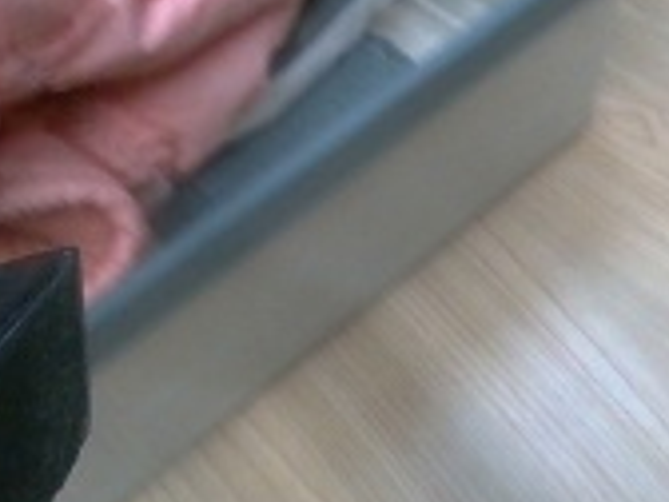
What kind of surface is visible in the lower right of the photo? A light wood-grain surface
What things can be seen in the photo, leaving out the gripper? Pink fabric, a grey bin, and something pale or clear inside the bin
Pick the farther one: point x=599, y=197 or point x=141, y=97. Point x=599, y=197.
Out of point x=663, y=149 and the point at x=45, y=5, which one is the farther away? Point x=663, y=149.
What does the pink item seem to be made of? Soft fabric
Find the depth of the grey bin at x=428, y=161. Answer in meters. Approximately 0.225 m.
